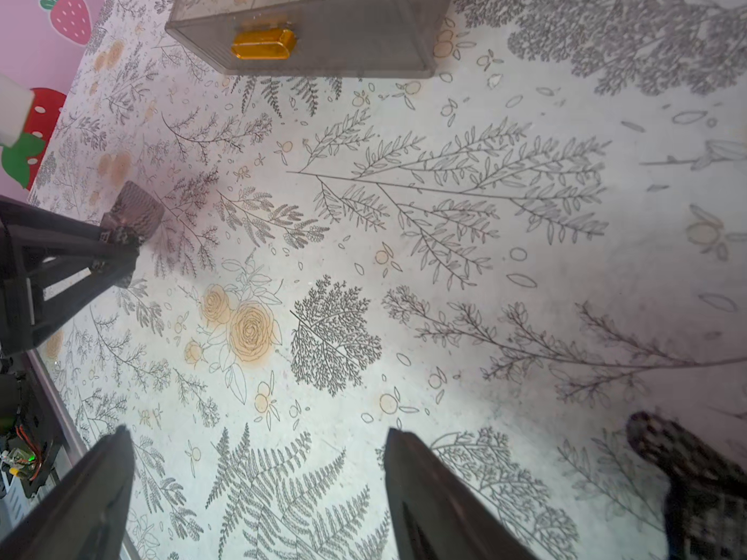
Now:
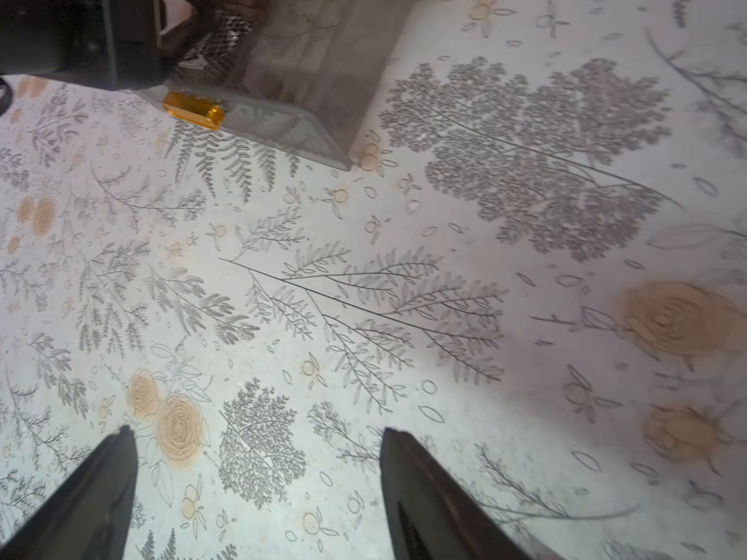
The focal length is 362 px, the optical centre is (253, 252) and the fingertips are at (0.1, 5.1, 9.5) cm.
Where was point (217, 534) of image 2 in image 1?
[291, 423]
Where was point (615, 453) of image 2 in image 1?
out of view
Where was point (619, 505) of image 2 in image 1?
out of view
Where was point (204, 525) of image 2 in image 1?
[277, 417]
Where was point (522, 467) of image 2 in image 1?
[633, 318]
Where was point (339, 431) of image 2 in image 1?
[417, 311]
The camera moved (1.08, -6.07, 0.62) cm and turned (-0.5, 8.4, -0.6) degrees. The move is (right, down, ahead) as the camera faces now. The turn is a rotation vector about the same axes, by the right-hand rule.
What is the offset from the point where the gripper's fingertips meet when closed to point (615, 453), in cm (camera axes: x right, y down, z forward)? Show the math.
Match in image 1: out of view, so can't triangulate
Depth: about 14.0 cm
Right of the camera: about 14.0 cm
Down from the camera: about 7.3 cm
From the fingertips = (right, down, depth) - fingertips = (14.0, 7.3, 14.0) - (0.1, 5.1, 9.5) = (13.9, 2.2, 4.5) cm
Between the fingers? no
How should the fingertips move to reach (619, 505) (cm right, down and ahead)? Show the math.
Match in image 1: out of view, so can't triangulate
Depth: about 13.7 cm
Right of the camera: about 13.9 cm
Down from the camera: about 9.0 cm
From the fingertips = (right, down, depth) - fingertips = (13.9, 9.0, 13.7) - (0.1, 5.1, 9.5) = (13.8, 3.9, 4.2) cm
Between the fingers? no
